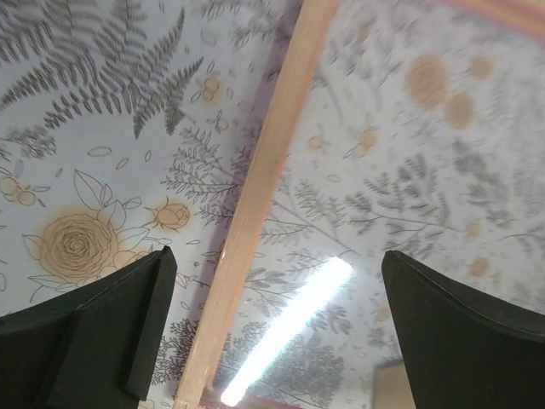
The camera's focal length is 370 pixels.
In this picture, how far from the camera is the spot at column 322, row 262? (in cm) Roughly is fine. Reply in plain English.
From where the picture was taken, the spot at column 322, row 262 is about 27 cm away.

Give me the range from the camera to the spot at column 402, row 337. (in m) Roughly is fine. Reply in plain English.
From where the picture was taken, the spot at column 402, row 337 is about 0.12 m away.

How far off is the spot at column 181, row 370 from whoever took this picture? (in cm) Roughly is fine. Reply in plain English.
From where the picture was taken, the spot at column 181, row 370 is about 25 cm away.

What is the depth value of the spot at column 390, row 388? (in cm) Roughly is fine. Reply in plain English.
From the viewpoint of this photo, the spot at column 390, row 388 is 31 cm away.

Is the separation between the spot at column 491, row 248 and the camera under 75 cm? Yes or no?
yes

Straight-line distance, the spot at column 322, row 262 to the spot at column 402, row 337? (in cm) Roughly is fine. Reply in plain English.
Measured point to point, the spot at column 322, row 262 and the spot at column 402, row 337 are 15 cm apart.

